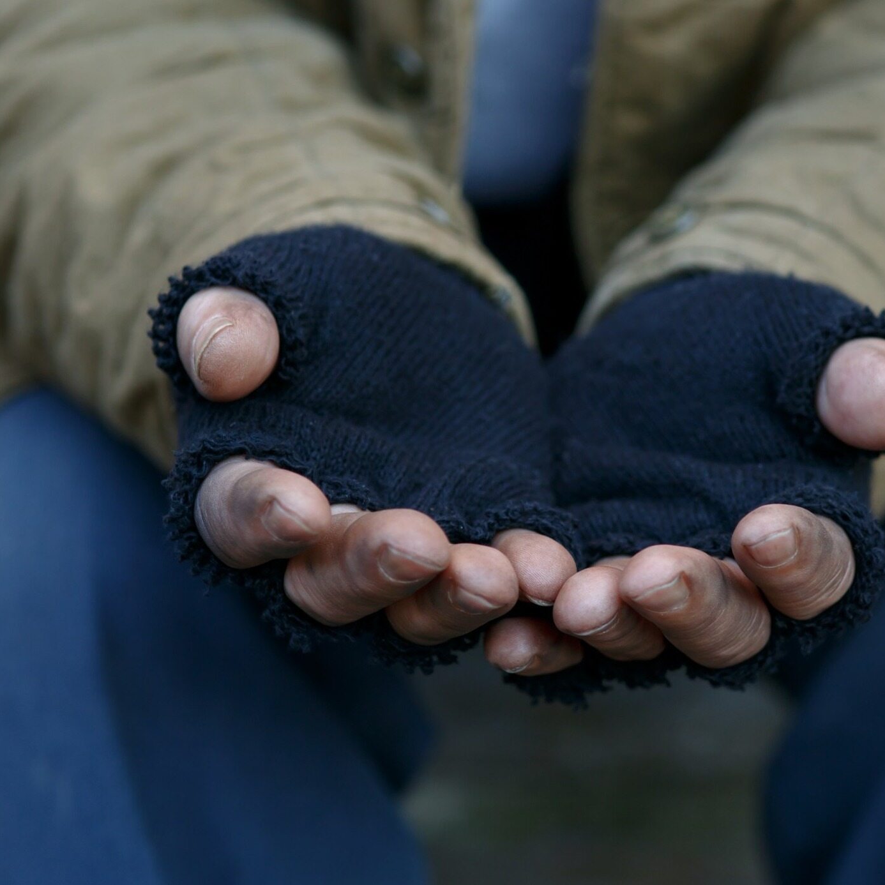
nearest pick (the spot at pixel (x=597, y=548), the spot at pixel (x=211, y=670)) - the spot at pixel (x=597, y=548)
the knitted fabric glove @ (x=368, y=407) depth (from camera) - 36.0 centimetres
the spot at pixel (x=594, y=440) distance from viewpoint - 39.9 centimetres
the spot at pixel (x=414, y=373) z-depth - 37.4 centimetres
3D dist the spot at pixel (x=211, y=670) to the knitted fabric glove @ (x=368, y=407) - 11.2 centimetres
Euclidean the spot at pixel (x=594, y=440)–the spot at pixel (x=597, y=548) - 5.0 centimetres
